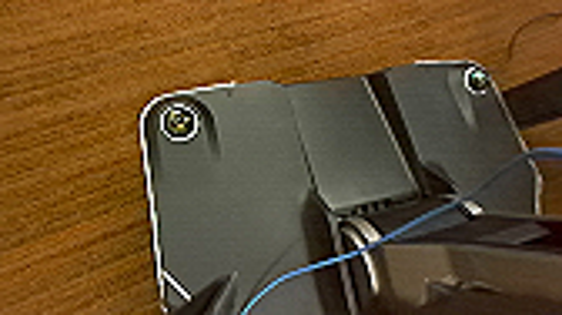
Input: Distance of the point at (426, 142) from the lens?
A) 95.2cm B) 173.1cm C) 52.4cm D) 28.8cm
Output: C
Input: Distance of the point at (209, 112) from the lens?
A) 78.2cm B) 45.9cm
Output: B
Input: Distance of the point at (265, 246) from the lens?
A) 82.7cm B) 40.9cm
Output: B
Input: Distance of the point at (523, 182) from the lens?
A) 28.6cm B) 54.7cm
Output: B
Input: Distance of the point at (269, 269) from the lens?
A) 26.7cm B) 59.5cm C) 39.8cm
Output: C
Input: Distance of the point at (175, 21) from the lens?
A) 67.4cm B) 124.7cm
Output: A
